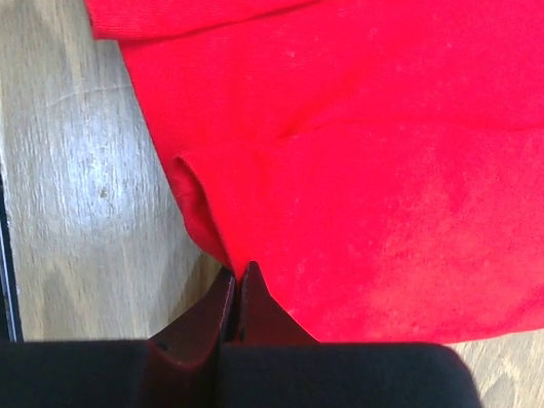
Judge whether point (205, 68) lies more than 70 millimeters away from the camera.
Yes
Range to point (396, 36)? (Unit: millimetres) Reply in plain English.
The scene depth at point (396, 36) is 156 millimeters.
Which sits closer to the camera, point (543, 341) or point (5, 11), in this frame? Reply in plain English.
From the camera's viewpoint, the closer of point (543, 341) and point (5, 11) is point (5, 11).
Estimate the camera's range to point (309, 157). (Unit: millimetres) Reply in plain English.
Point (309, 157) lies at roughly 160 millimeters from the camera.
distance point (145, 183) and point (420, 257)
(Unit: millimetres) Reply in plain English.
The Euclidean distance from point (145, 183) to point (420, 257) measures 128 millimeters.
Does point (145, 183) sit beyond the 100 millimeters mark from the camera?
Yes
